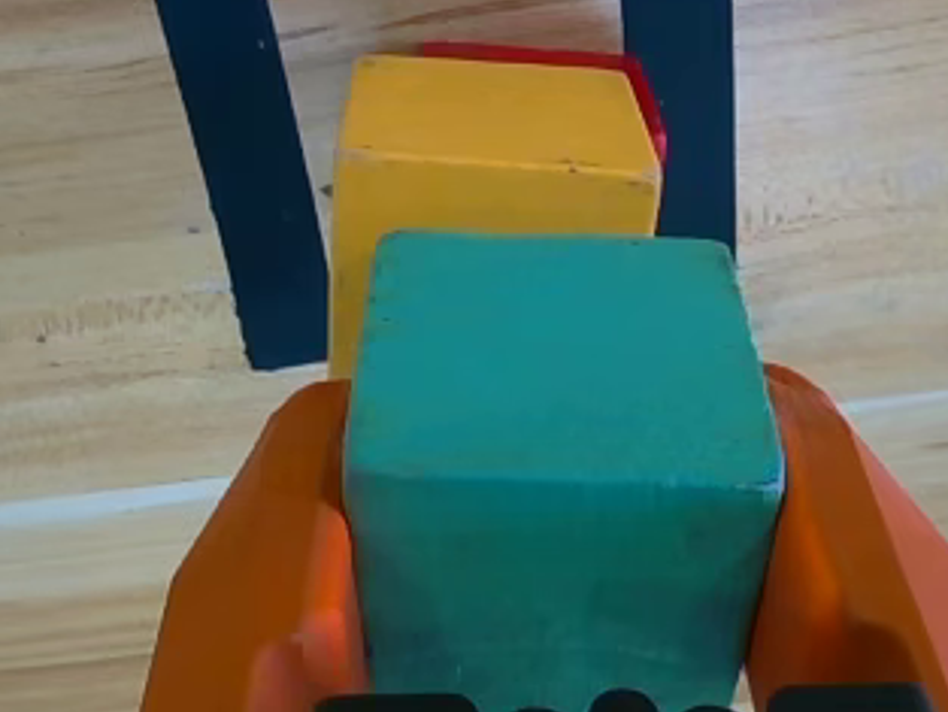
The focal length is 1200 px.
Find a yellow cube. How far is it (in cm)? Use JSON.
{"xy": [498, 192], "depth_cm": 14.6}
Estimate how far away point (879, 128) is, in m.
0.226
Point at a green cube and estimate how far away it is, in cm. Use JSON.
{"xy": [555, 477], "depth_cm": 10.9}
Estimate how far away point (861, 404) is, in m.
0.260
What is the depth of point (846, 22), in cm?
21.5
